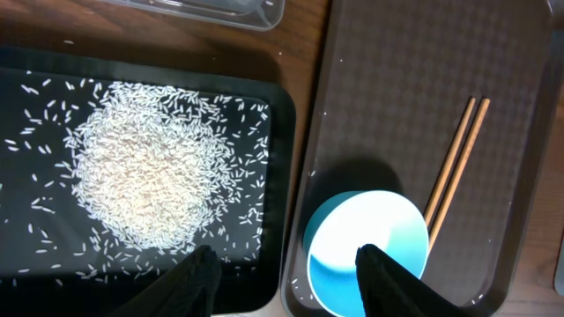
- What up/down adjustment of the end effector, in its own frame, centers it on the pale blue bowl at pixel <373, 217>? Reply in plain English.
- Move the gripper 0.107 m down.
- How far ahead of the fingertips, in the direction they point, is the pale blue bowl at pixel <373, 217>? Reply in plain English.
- 0.162 m from the fingertips.
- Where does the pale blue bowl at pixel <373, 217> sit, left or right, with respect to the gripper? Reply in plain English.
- Right, no doubt.
